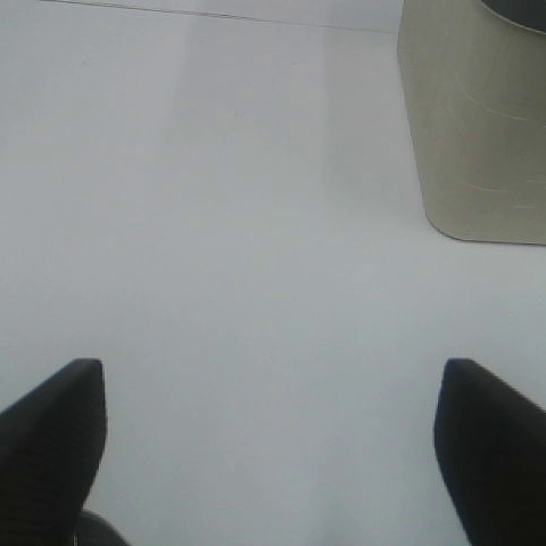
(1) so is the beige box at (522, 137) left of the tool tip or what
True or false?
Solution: False.
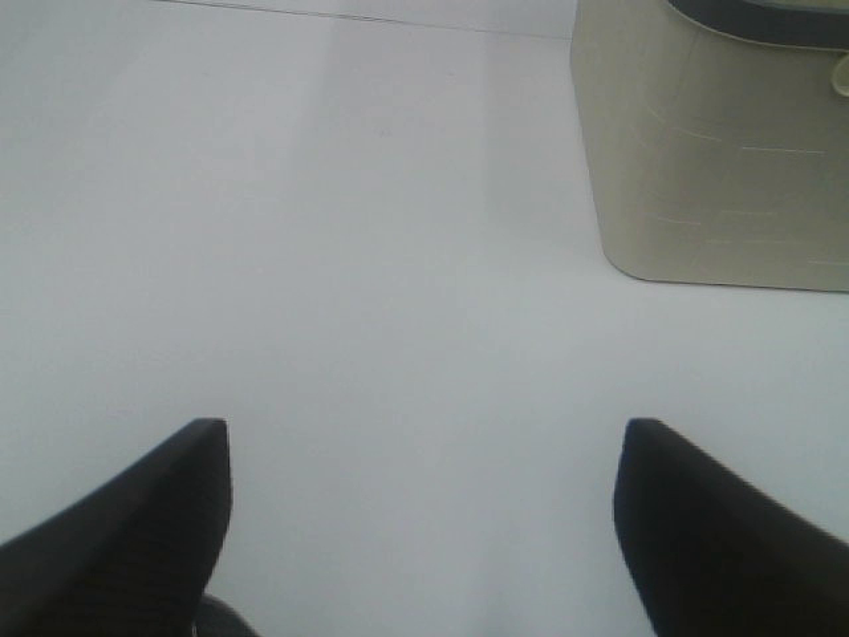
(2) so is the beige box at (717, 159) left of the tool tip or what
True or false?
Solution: False.
